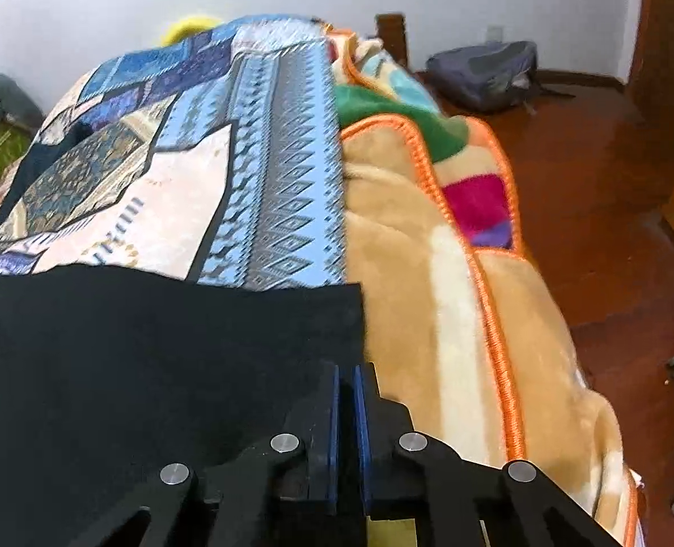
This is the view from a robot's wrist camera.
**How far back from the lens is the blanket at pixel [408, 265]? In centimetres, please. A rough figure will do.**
18

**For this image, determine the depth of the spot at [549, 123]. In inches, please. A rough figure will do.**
44

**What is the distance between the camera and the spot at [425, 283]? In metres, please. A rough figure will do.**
0.17

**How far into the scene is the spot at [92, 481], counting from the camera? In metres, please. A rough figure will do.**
0.09

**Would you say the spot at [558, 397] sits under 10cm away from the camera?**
no

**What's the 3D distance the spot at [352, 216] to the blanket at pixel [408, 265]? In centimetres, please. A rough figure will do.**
5

